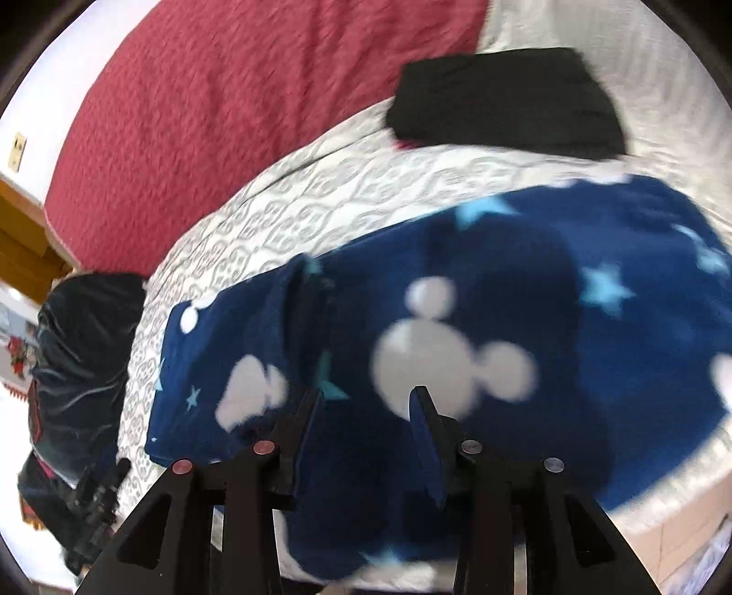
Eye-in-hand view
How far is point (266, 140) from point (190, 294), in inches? About 13.0 in.
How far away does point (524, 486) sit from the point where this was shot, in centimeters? 6.2 cm or so.
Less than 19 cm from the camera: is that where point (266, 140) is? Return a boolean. false
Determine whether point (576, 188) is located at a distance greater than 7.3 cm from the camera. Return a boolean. true
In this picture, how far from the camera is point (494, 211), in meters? Roughly 0.181 m.
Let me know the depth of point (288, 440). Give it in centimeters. Somewhere near 8.3 cm.
